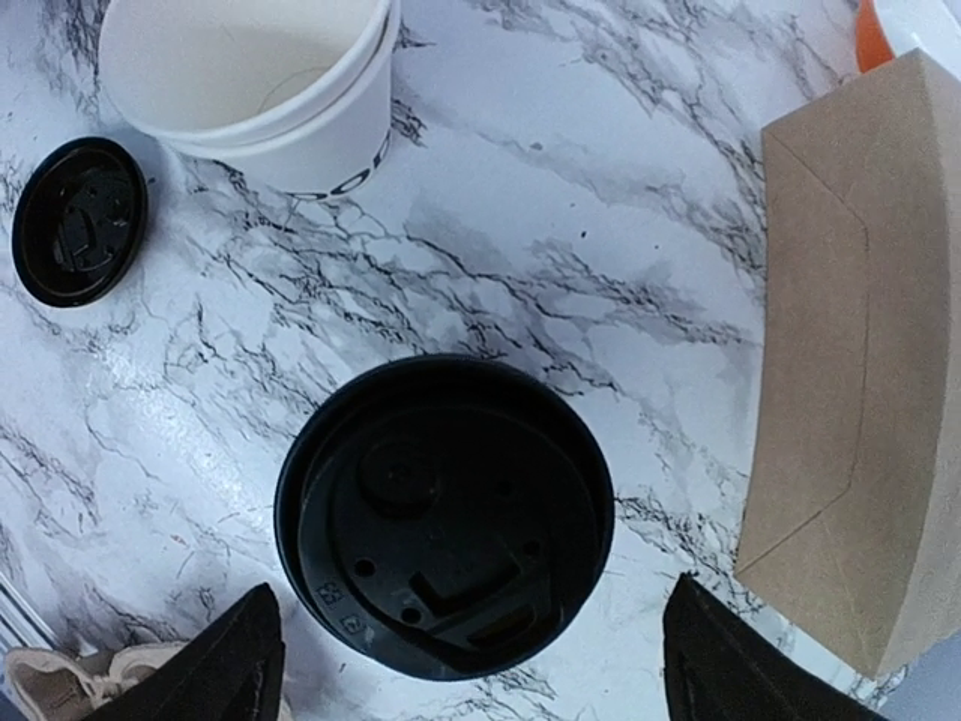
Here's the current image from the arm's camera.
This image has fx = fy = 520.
Is the gripper pointing at the cup at (161, 45) tightly enough, meaning within 2 in? Yes or no? -> no
How much should the hand move in the plane perpendicular to the gripper's axis to point right at the black lid at (81, 209)? Measure in inches. A rough figure will do. -> left: 8 and up: 2
Measured only along the gripper's pointing direction, how far away from the fingertips is the cup at (161, 45)? Measure in inches. A rough figure will do. Digits only. -> 4
How far forward of the tool tip is the black lid at (81, 209), along the tool axis? Measure in inches. A rough figure will do. Digits only. -> 7
Would you say the brown bag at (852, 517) is left or right of the gripper? -> right
How far away does the brown bag sit from the point where this was shot? Measure in inches. A rough figure will do. Digits only. -> 7
